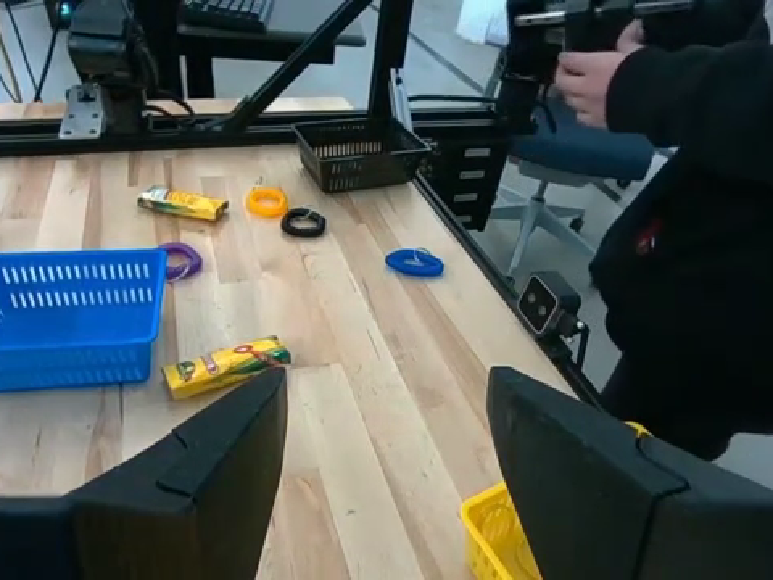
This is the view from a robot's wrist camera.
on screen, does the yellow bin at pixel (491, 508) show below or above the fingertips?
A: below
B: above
A
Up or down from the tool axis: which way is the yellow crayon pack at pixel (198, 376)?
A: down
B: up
A
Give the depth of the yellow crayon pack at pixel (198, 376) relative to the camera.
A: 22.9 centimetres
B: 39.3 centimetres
B
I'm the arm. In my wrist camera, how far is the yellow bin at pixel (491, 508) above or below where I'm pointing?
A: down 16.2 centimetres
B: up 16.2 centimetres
A
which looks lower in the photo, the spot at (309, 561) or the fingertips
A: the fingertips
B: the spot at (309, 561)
B
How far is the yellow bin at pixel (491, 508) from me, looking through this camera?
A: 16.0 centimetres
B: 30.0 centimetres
B
